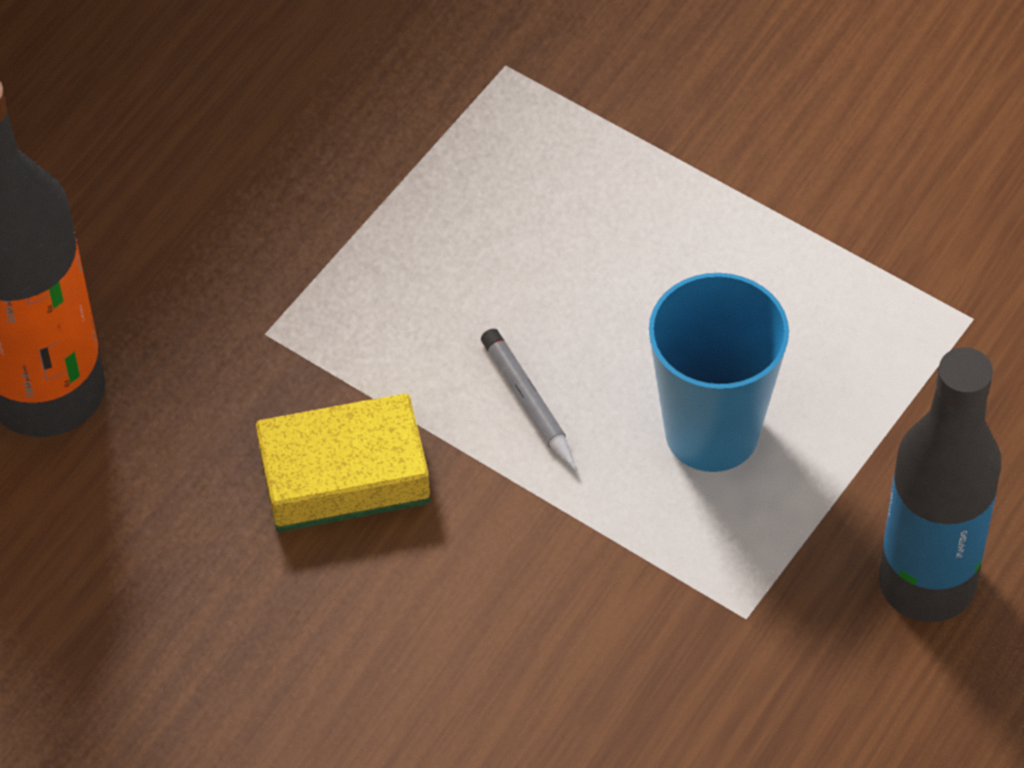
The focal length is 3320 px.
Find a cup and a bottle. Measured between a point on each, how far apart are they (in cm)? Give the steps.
Cup: pixel (716, 349), depth ≈ 207.1 cm
Bottle: pixel (942, 496), depth ≈ 189.8 cm
Offset in the image plane ≈ 14.6 cm
Depth offset = 207.1 − 189.8 = 17.3 cm
Distance = √(offset in the image plane² + depth offset²) = √(14.6² + 17.3²) = 22.6 cm
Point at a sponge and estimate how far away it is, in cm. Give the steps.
Position in the image: (343, 462)
Opposite edges: (265, 477), (421, 447)
Apparent size = √((421 − 265)² + (477 − 447)²) = 159 px
Actual size ≈ 9.8 cm
Depth = focal length × actual size / apparent size = 3320 × 9.8 / 159 = 204.6 cm
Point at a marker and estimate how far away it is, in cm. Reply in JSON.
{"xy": [527, 393], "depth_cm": 209.5}
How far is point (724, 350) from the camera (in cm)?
207.1
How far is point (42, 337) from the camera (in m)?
2.010
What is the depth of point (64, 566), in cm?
204.5
